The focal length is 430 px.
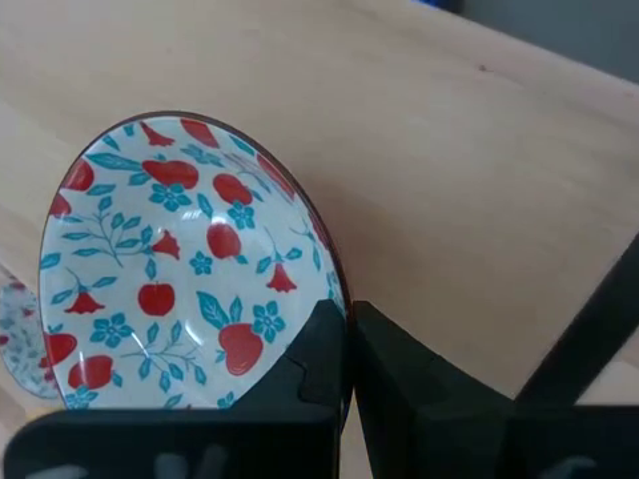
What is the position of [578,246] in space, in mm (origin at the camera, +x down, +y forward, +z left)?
(2, 139, -82)

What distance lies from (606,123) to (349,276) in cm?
9.7

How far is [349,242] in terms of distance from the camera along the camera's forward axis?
167 mm

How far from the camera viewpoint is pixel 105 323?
15.3 centimetres

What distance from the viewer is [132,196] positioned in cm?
14.3

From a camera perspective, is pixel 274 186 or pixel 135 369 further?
pixel 135 369

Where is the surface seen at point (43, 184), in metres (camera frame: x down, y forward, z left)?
(-0.030, 0.228, 0.150)

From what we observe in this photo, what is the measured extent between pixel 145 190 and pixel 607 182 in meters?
0.146

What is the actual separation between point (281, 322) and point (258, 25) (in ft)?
0.386

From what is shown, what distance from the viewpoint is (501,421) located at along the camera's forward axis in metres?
0.039

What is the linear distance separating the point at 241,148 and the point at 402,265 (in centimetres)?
7.8

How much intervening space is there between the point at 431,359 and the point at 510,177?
9.3cm

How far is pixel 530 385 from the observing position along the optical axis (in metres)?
0.120

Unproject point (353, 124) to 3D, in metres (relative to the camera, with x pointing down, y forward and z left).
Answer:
(-0.043, 0.162, -0.012)

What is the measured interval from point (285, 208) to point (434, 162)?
5.8 cm

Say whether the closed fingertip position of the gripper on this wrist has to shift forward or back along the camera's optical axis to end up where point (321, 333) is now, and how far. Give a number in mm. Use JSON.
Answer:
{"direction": "back", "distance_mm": 24}

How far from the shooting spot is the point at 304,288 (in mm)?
135

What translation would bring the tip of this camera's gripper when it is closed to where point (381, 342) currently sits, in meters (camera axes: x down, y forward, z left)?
(0.000, -0.028, -0.005)

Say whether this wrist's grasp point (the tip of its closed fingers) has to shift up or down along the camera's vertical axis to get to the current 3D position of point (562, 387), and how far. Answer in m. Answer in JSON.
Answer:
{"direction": "down", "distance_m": 0.020}

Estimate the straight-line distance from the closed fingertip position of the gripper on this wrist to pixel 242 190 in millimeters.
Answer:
53

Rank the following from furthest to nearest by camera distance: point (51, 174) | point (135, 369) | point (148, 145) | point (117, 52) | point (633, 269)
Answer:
point (51, 174) > point (117, 52) > point (135, 369) > point (148, 145) > point (633, 269)

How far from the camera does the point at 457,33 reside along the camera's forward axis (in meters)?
0.148

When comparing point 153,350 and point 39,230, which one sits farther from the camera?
point 39,230

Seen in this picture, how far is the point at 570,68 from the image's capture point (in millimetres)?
138

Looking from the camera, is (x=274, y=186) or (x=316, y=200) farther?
(x=316, y=200)

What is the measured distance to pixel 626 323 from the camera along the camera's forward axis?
4.25 inches

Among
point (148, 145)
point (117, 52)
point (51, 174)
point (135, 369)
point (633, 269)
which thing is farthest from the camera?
point (51, 174)
